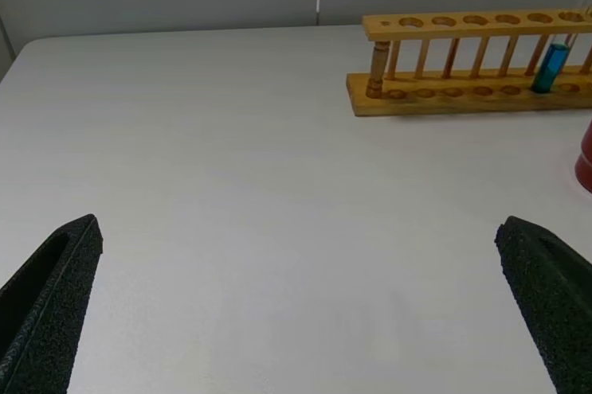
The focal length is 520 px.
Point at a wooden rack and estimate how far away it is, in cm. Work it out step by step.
Position in the image: (480, 89)
Edge pixels: (479, 13), (483, 111)
Apparent size = √((483 − 479)² + (111 − 13)²) = 98 px
True size ≈ 7.9 cm
Depth = focal length × true size ÷ apparent size = 520 × 7.9 ÷ 98 = 41.9 cm
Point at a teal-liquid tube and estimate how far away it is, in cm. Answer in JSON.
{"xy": [554, 60], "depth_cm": 41.9}
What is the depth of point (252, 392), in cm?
26.4
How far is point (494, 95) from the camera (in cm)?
44.3
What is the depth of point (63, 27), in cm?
54.5
